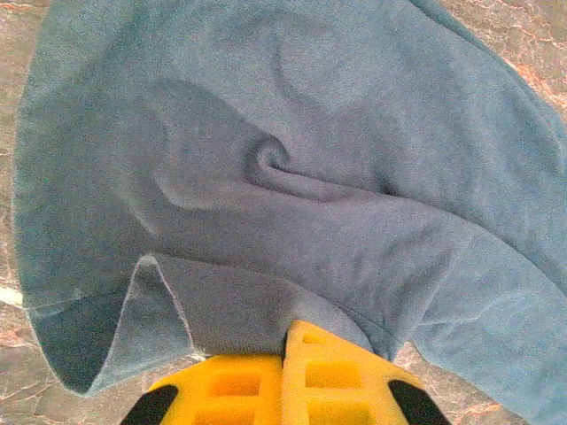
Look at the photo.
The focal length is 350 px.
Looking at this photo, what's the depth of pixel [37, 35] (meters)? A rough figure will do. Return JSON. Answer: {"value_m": 0.13}
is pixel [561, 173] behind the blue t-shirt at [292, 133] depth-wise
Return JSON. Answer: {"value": true}
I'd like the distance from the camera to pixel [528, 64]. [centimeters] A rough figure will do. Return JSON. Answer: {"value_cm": 23}
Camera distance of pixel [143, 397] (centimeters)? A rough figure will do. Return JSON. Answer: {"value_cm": 6}
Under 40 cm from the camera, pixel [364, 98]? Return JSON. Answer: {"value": true}
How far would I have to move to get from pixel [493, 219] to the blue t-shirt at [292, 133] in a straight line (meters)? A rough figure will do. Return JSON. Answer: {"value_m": 0.15}
